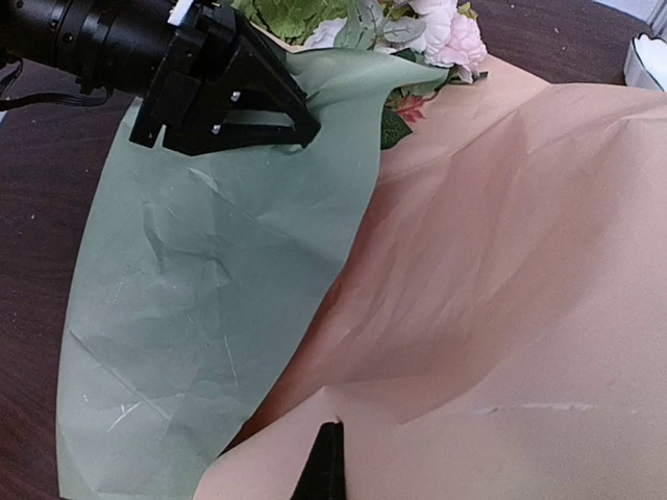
1. What's the z-distance of pixel (231,191) from the camera? Tell me briefly.
Looking through the camera, pixel (231,191) is about 8.3 inches away.
2. What's the z-distance of pixel (440,196) from the camera? Tell me briefly.
Looking through the camera, pixel (440,196) is about 8.7 inches away.
3. What's the z-distance of pixel (251,51) from the camera? Tell me briefly.
Looking through the camera, pixel (251,51) is about 5.8 inches away.
4. What's the z-distance of pixel (179,264) from the camera? Tell me briefly.
Looking through the camera, pixel (179,264) is about 7.9 inches away.
5. What's the z-distance of pixel (99,383) from the camera? Tell me briefly.
Looking through the camera, pixel (99,383) is about 6.8 inches away.
6. What's the z-distance of pixel (487,157) from the camera? Tell me briefly.
Looking through the camera, pixel (487,157) is about 8.5 inches away.
7. I want to know how far pixel (114,327) is from the camera. Tell me briefly.
Pixel (114,327) lies at roughly 7.3 inches from the camera.
